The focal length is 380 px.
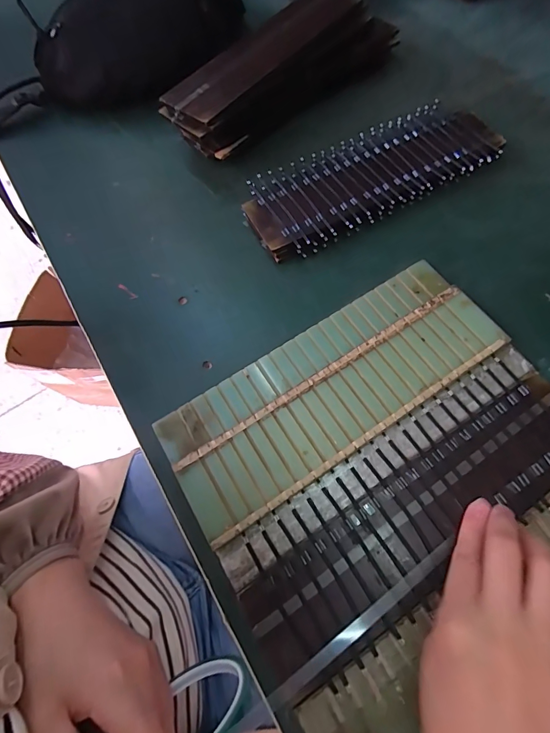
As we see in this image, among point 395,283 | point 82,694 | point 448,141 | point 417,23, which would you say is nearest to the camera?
point 82,694

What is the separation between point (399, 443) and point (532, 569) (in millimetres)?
103

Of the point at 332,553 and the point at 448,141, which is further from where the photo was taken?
the point at 448,141

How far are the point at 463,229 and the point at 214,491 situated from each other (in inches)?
12.32

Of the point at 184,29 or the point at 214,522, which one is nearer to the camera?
the point at 214,522

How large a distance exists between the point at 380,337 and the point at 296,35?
0.35 metres

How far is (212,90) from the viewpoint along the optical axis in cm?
36.4

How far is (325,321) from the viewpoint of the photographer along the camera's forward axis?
31.8 centimetres

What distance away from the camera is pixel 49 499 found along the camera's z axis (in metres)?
0.29

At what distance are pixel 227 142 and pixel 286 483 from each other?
342 mm

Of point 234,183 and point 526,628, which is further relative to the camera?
point 234,183

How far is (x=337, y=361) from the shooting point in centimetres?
29.6

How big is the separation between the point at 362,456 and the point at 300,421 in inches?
2.01

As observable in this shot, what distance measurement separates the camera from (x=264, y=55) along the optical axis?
0.37 meters

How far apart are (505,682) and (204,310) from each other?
30.6 cm

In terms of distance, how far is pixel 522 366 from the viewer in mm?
284

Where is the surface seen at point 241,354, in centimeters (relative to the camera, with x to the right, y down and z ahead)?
(-2.7, -1.1, 31.5)

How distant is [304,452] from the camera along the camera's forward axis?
0.27 m

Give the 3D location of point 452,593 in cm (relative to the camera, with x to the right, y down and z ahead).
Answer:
(9.7, 12.2, 20.7)

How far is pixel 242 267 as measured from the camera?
0.36 meters

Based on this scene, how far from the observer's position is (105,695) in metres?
0.21

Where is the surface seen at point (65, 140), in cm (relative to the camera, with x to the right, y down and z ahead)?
(-24.5, -26.7, 44.3)

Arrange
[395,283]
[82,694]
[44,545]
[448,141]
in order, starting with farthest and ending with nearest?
[448,141]
[395,283]
[44,545]
[82,694]
